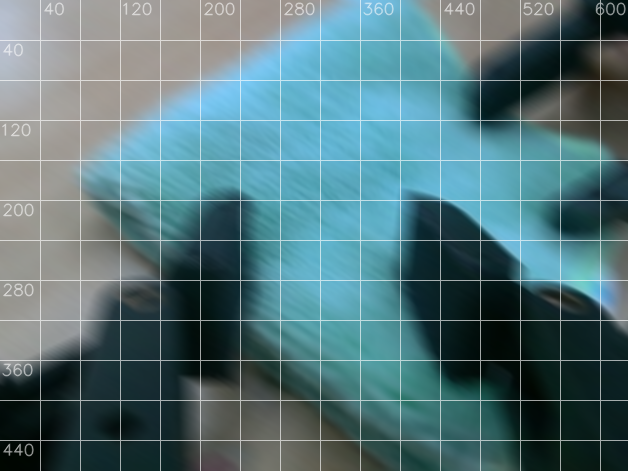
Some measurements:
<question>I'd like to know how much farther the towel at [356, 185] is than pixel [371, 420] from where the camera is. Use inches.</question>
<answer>Approx. 1.1 in.</answer>
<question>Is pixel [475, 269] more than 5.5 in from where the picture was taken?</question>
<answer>No.</answer>
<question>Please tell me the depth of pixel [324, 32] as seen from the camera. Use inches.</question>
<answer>Approx. 5.2 in.</answer>
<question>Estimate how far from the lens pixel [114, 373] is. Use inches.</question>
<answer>Approx. 2.1 in.</answer>
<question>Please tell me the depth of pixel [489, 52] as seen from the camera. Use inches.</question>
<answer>Approx. 7.7 in.</answer>
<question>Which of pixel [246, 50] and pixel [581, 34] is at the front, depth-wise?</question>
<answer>Pixel [581, 34].</answer>
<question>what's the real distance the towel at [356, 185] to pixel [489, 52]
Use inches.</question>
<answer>Approx. 5.2 in.</answer>
